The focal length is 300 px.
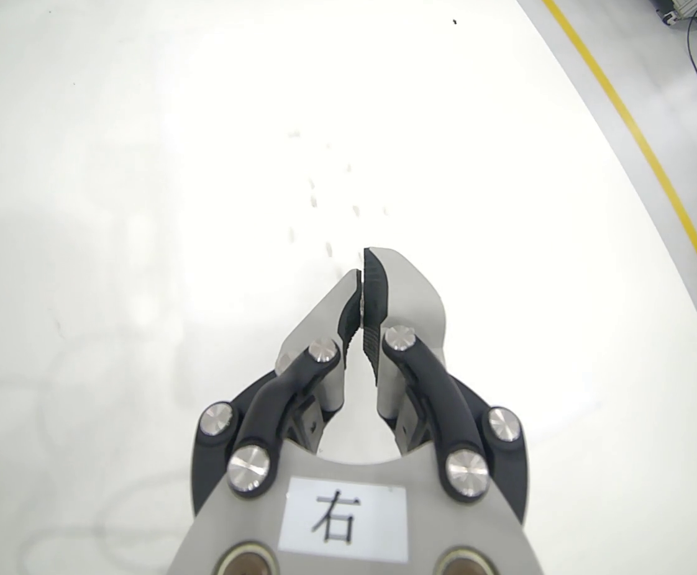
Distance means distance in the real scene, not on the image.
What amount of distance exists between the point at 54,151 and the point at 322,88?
17.2 centimetres

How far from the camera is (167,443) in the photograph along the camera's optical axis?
155 mm

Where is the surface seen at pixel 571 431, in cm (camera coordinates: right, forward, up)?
(15.2, 19.6, -9.8)

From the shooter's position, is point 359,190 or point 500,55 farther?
point 500,55

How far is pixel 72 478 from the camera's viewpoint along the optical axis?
0.477 feet

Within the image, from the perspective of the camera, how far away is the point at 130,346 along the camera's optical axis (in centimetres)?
15.7

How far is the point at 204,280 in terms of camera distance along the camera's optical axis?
0.167m

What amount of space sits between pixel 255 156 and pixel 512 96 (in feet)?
0.676

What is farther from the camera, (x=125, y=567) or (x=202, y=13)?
(x=202, y=13)

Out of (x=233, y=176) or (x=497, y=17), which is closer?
(x=233, y=176)

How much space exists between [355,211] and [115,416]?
7.02 inches

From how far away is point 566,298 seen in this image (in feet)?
0.680

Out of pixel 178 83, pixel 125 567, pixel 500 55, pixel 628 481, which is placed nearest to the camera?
pixel 125 567

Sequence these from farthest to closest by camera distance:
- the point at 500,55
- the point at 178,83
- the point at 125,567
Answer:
the point at 500,55 → the point at 178,83 → the point at 125,567

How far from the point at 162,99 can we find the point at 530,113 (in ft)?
0.885

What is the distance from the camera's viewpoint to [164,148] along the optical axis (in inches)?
6.70

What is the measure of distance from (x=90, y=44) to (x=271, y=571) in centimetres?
29.0

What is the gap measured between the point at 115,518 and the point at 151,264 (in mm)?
137

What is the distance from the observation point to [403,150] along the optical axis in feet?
0.647

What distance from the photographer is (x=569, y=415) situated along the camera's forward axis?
0.646 feet

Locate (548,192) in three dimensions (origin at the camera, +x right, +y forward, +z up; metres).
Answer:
(0.152, 0.215, 0.071)

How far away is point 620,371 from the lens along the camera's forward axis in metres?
0.209

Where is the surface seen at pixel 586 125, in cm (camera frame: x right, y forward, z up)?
(20.4, 23.4, 13.8)
